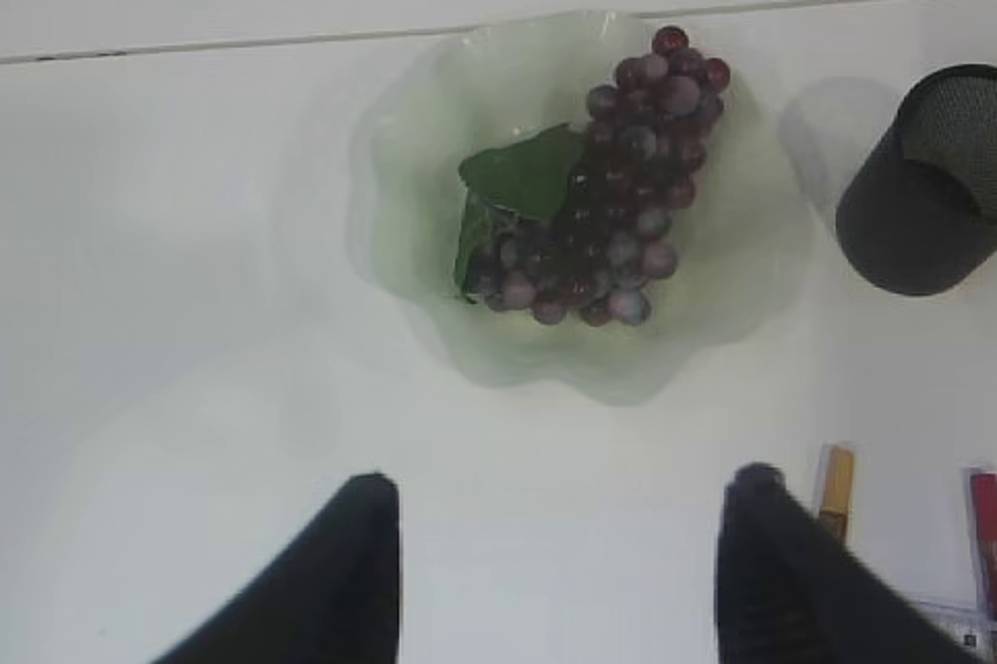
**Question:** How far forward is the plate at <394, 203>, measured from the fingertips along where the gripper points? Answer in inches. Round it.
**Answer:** 16

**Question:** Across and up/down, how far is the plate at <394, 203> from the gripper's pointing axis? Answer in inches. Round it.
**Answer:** left 3; down 3

